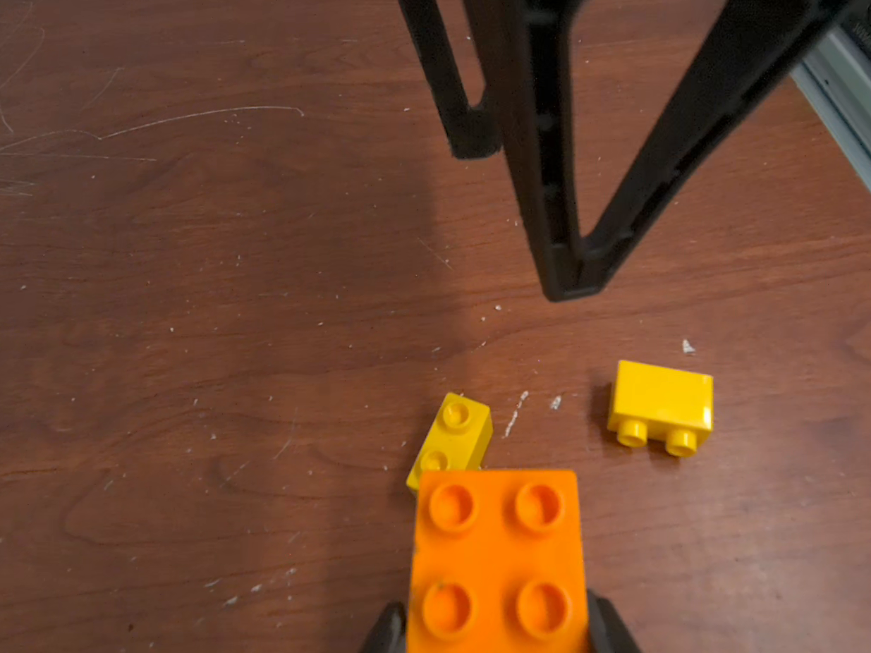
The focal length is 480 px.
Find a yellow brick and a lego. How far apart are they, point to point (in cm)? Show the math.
Yellow brick: at (461, 431), depth ≈ 14.6 cm
Lego: at (663, 398), depth ≈ 15.5 cm
Offset in the image plane ≈ 6.6 cm
Depth offset = 15.5 - 14.6 = 0.9 cm
Total distance = √(offset in the image plane² + depth offset²) = √(6.6² + 0.9²) = 6.7 cm
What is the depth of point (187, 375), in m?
0.19
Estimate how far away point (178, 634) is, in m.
0.14
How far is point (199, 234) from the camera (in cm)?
22.0
